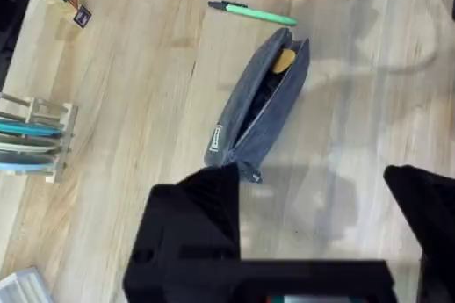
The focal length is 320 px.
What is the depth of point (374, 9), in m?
0.50
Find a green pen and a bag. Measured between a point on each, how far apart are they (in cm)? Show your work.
Green pen: pixel (231, 7), depth ≈ 51.4 cm
Bag: pixel (247, 130), depth ≈ 39.8 cm
Offset in the image plane ≈ 20.5 cm
Depth offset = 51.4 - 39.8 = 11.6 cm
Distance = √(offset in the image plane² + depth offset²) = √(20.5² + 11.6²) = 23.6 cm
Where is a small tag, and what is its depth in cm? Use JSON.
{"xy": [213, 148], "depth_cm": 44.6}
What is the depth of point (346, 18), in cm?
50.3
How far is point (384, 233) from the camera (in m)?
0.45
